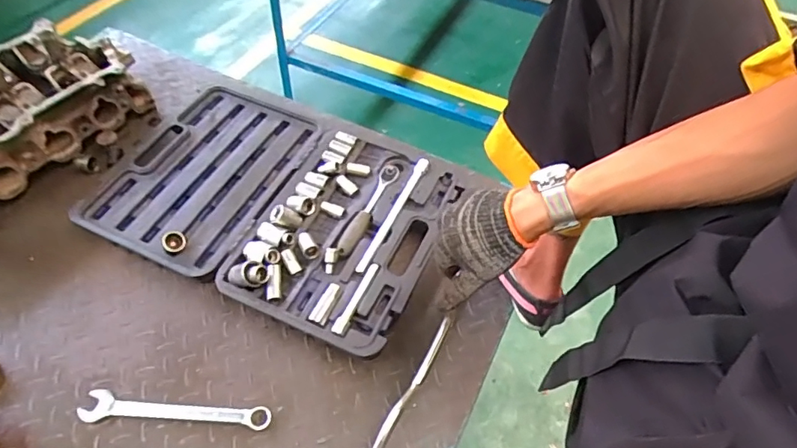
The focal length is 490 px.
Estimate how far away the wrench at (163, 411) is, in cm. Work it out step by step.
Edge pixels: (77, 407), (272, 417)
Physical size parallel to the image plane ≈ 25.5 cm
Size in the image = √((272 − 77)² + (417 − 407)²) = 195 px
Distance = focal length × physical size / size in the image = 490 × 25.5 / 195 = 64.1 cm
